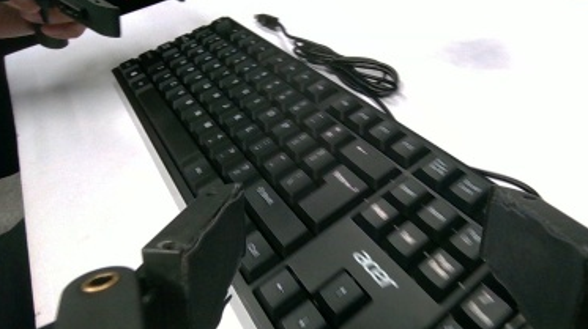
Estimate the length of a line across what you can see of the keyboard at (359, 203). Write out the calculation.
Actual size ≈ 12.1 cm
Opposite edges: (240, 271), (447, 154)
Apparent size = √((447 − 240)² + (271 − 154)²) = 238 px
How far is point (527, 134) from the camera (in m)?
0.211
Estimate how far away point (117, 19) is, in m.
0.235
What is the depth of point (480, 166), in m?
0.200
